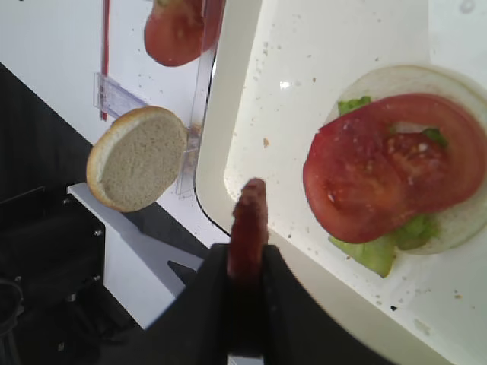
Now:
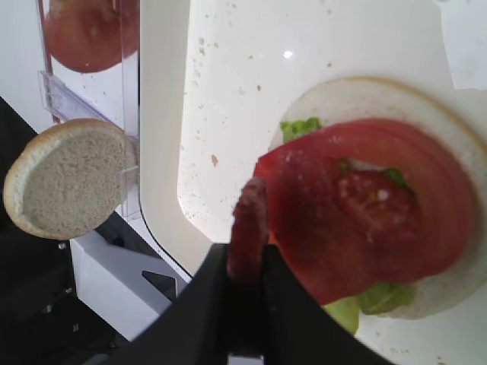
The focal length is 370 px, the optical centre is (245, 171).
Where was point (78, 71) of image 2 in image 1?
[163, 64]
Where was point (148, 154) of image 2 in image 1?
[208, 137]
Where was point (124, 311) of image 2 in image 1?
[147, 300]
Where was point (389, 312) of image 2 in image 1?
[420, 247]
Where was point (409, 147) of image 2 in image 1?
[444, 110]
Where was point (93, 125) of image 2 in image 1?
[163, 112]
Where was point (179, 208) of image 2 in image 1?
[225, 189]
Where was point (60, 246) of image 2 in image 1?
[97, 233]
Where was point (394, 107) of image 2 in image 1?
[430, 85]
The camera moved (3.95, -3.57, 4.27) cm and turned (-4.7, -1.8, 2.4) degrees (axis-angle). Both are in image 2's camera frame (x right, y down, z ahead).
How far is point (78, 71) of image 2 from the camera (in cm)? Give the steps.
Match in image 1: (163, 64)
Lens distortion: small
Corrected for the turn = (163, 64) rotated by (4.7, 1.8, -2.4) degrees = (168, 34)
Parallax in x = 168 − 78 = 90 px
Pixels from centre = 168 − 245 = -77 px
Depth = (focal length × move right − pixels from centre × move ahead) ÷ parallax = (370 × 3.95 − (-77) × 4.27) ÷ 90 = (1461.5 − (-328.79)) ÷ 90 = 1790.29 ÷ 90 = 19.9 cm
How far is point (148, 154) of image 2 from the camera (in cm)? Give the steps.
Match in image 1: (208, 137)
Lens distortion: small
Corrected for the turn = (208, 137) rotated by (4.7, 1.8, -2.4) degrees = (217, 108)
Parallax in x = 217 − 148 = 69 px
Pixels from centre = 217 − 245 = -28 px
Depth = (focal length × move right − pixels from centre × move ahead) ÷ parallax = (370 × 3.95 − (-28) × 4.27) ÷ 69 = (1461.5 − (-119.56)) ÷ 69 = 1581.06 ÷ 69 = 22.9 cm
